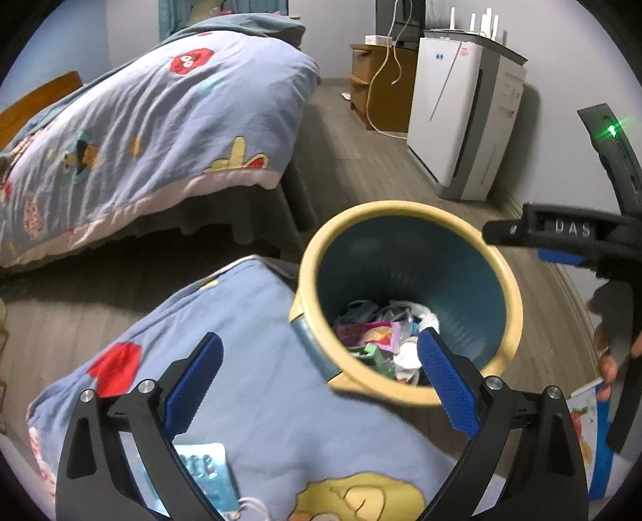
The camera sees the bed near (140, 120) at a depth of 27.3 cm.
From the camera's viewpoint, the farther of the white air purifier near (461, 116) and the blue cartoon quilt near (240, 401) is the white air purifier.
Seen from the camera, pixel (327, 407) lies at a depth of 18.9 cm.
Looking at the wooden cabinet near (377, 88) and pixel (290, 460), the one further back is the wooden cabinet near (377, 88).
